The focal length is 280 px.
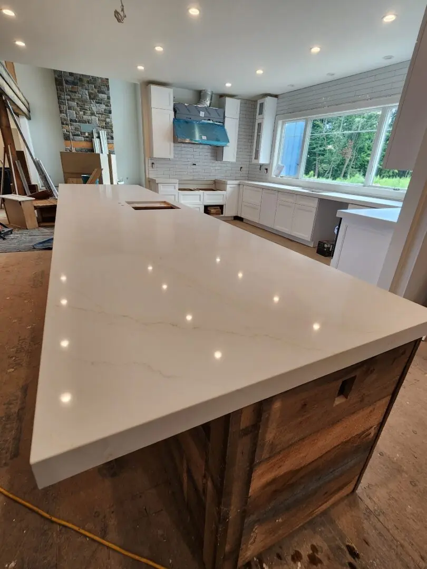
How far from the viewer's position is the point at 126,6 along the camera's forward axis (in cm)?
271

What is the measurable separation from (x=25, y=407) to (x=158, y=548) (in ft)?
3.31

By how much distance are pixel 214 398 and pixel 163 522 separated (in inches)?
40.5

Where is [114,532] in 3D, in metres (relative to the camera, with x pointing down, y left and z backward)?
(0.94, 0.38, -1.06)

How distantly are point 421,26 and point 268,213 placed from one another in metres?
3.74

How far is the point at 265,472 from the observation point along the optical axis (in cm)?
75

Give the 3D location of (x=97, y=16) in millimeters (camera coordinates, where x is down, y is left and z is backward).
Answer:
(-2834, 1221, -2936)

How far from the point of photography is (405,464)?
1367mm

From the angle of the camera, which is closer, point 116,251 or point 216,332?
point 216,332

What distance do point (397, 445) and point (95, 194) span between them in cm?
273

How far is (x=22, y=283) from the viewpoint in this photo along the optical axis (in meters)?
2.87

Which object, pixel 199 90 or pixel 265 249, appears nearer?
pixel 265 249

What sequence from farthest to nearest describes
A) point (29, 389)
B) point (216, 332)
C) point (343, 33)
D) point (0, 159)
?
point (0, 159) → point (343, 33) → point (29, 389) → point (216, 332)

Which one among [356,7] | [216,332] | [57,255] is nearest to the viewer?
[216,332]

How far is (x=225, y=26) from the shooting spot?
3.03m

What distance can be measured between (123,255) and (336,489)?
1.20 meters

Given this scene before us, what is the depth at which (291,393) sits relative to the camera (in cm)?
65

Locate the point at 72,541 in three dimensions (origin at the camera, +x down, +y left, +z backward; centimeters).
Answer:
(95, 52, -102)

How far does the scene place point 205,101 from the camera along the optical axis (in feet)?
18.8

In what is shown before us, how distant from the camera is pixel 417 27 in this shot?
9.28ft

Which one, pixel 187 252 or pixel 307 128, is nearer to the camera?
pixel 187 252

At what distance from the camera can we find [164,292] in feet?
2.45

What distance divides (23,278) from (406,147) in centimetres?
368
